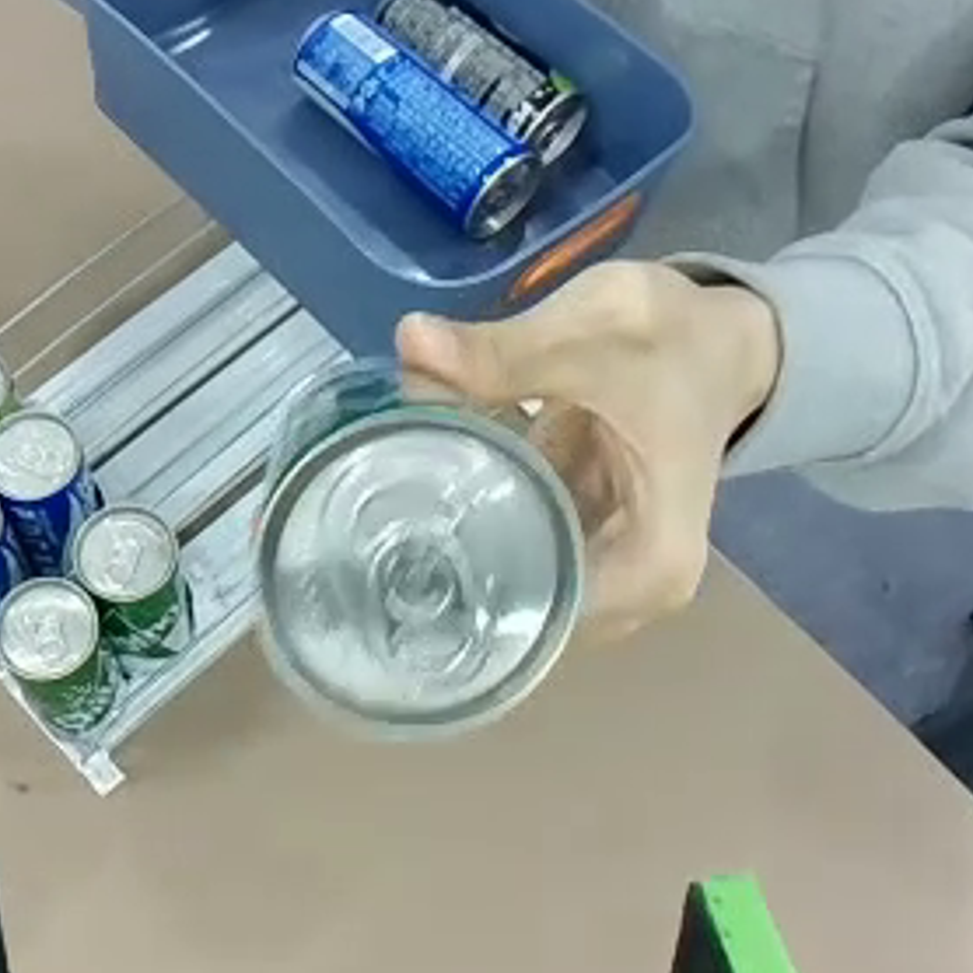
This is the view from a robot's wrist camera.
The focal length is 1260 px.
If this photo were mirrored horizontally, which would appear on the left, the blue-white can located at 376,89 or the green can located at 120,551?
1. the green can 2. the blue-white can
2
If the blue-white can located at 376,89 is struck on the side facing away from the green can located at 120,551, which way does it get knocked from the camera's view, right or left?
1. left 2. right
1
Starting a slow upward pan at the bottom of the picture, which would a viewer see before the other: the blue-white can located at 376,89 or the green can located at 120,551?
1. the blue-white can 2. the green can
2
